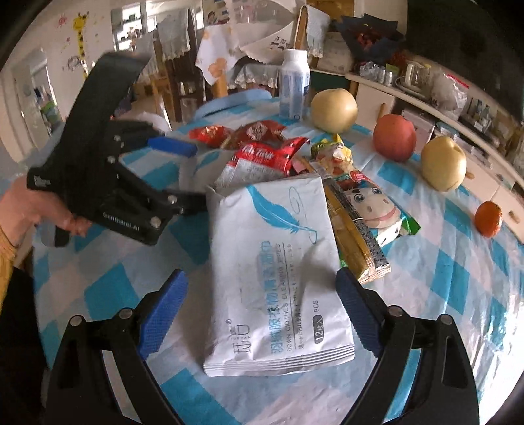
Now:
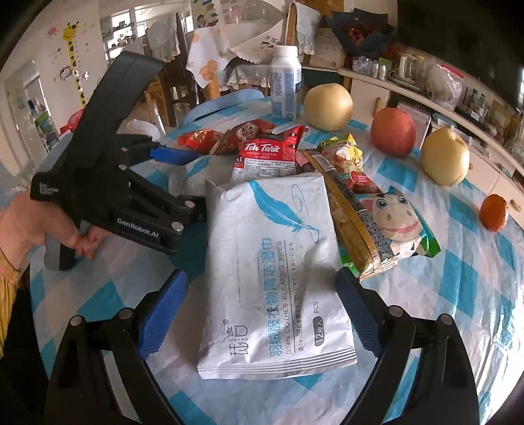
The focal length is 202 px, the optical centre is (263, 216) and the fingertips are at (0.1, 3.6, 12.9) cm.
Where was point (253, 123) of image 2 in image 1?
[263, 123]
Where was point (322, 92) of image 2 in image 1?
[328, 97]
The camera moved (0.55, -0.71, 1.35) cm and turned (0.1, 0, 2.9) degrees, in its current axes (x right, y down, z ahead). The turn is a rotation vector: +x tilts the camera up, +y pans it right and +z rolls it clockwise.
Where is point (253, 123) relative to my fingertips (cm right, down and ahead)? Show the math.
In image 1: (263, 123)
Lens distortion: small
Corrected for the turn = (263, 123) rotated by (-0.1, 0, -2.9) degrees = (258, 124)
Disparity in x = 258 - 253 = 5 px, too small to triangulate
Estimated depth ≈ 20.3 cm
Right of the camera ≈ -1.1 cm
Down from the camera ≈ -10.1 cm
Offset = (right, down, depth) - fingertips = (-1.1, -10.1, 20.3) - (0.1, 3.6, 12.9) = (-1.2, -13.7, 7.4) cm
Between the fingers? no
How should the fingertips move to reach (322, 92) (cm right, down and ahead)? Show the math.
In image 1: (328, 97)
Lens distortion: too large to triangulate
Estimated depth ≈ 25.0 cm
Right of the camera ≈ 8.7 cm
Down from the camera ≈ -18.4 cm
Offset = (right, down, depth) - fingertips = (8.7, -18.4, 25.0) - (0.1, 3.6, 12.9) = (8.6, -22.0, 12.1) cm
Between the fingers? no
